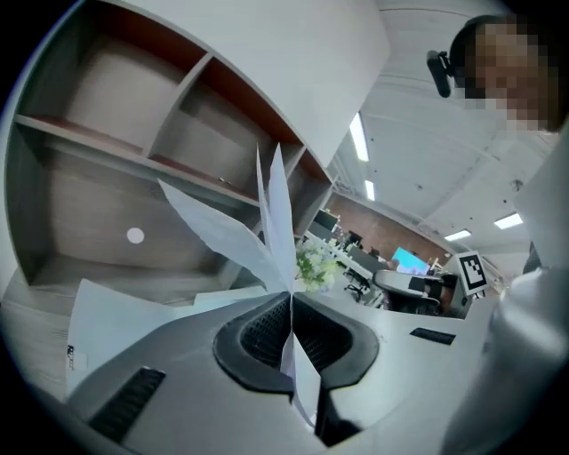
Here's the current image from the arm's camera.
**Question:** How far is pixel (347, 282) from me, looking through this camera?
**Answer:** about 3557 mm

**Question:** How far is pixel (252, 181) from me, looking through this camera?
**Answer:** about 432 mm

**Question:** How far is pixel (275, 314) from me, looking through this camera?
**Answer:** about 82 mm

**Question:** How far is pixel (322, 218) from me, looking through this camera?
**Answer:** about 2836 mm

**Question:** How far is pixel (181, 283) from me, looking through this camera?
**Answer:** about 346 mm

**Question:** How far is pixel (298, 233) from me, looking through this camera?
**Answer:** about 612 mm

